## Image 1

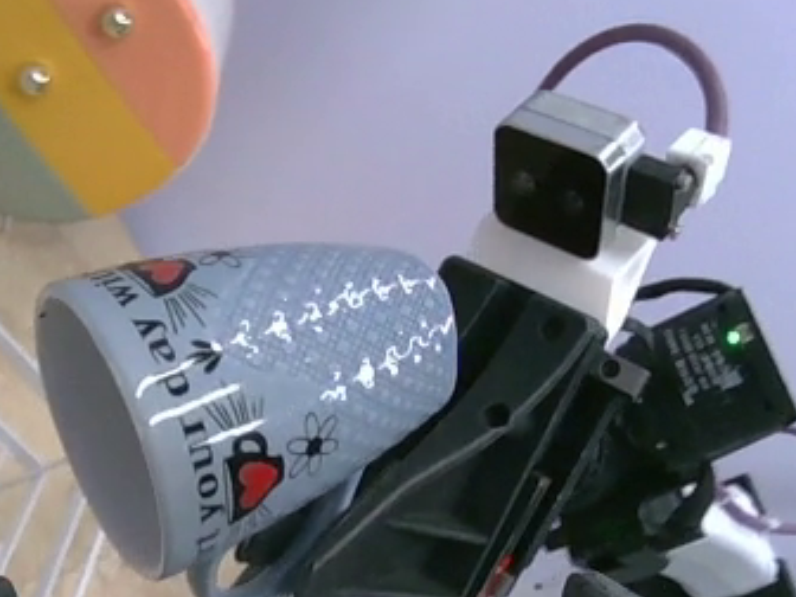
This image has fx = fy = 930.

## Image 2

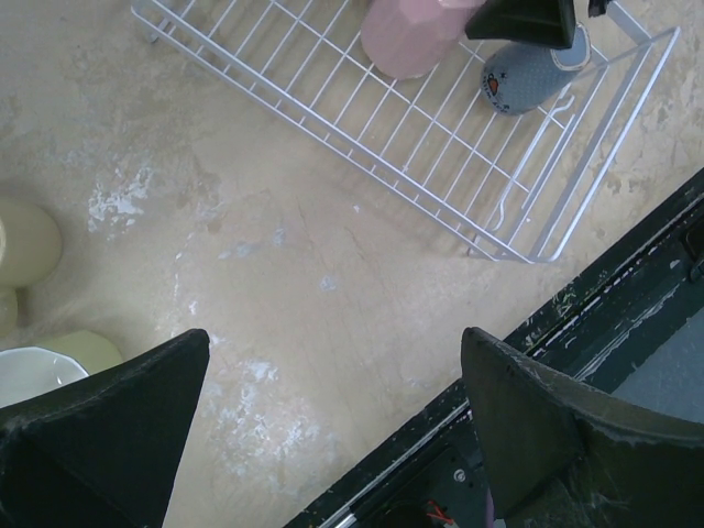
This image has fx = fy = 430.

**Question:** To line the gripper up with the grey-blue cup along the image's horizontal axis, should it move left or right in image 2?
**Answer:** right

